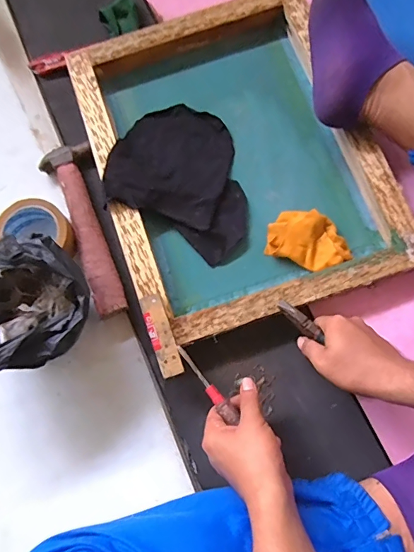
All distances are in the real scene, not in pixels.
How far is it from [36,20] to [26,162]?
233 mm

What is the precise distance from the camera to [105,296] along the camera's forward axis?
22.21 inches

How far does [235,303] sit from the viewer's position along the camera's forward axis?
1.829 ft

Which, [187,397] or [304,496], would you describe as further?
[187,397]

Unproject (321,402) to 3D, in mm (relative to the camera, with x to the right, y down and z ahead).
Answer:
(146, 162, 556)

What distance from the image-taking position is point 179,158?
0.616 m

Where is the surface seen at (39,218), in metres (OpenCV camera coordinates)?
(-0.243, -0.084, 0.632)

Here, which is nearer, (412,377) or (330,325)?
(412,377)

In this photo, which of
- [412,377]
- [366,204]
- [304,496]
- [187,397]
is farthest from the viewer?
[366,204]

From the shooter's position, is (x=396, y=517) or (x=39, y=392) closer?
(x=396, y=517)

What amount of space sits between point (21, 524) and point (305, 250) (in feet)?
1.632

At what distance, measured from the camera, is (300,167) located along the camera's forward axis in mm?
629

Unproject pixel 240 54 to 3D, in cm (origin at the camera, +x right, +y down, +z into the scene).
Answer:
(5.1, -33.8, 66.2)

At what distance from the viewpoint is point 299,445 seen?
1.782ft

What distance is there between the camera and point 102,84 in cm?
65.4

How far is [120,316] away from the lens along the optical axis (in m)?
0.585

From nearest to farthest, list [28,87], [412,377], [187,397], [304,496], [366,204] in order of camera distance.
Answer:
1. [412,377]
2. [304,496]
3. [187,397]
4. [366,204]
5. [28,87]

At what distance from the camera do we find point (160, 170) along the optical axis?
609 mm

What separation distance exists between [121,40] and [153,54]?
0.163 ft

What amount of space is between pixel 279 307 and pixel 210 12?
457 mm

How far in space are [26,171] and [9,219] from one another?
9.9 centimetres

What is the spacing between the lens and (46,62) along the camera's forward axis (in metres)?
0.666
